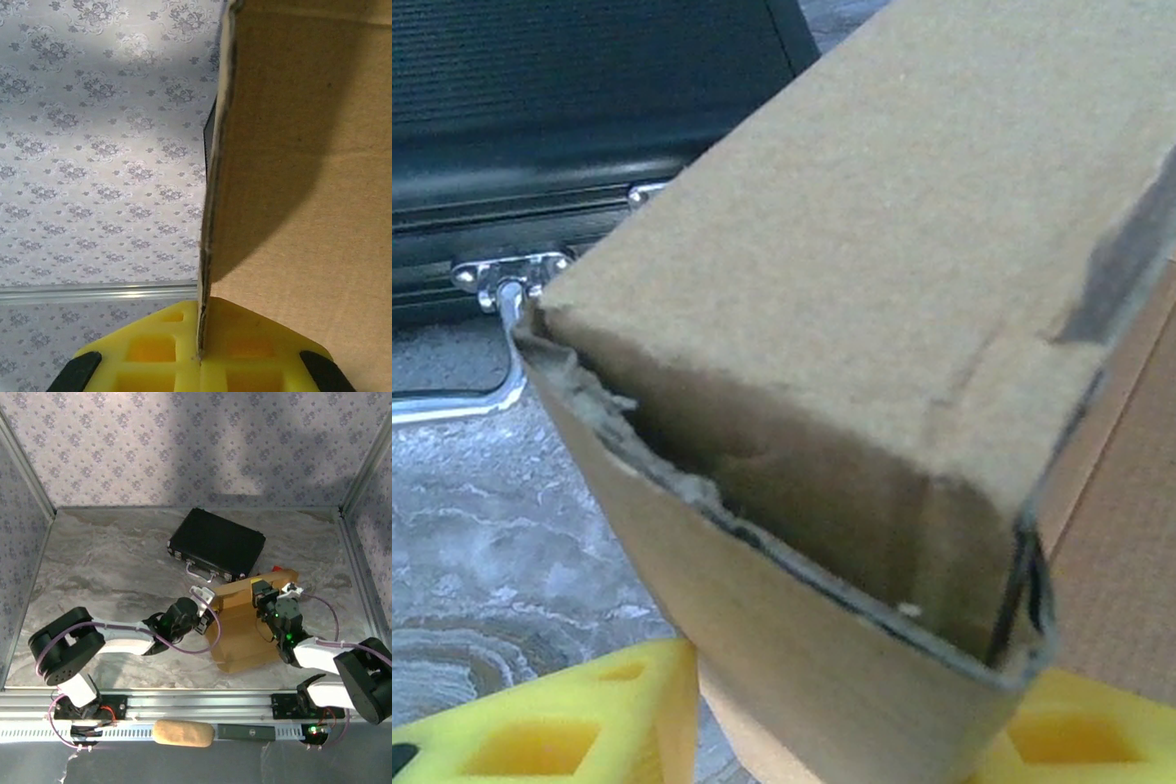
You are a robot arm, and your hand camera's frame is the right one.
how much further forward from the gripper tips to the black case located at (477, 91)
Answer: Something like 15 centimetres.
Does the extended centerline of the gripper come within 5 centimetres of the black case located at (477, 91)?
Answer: no
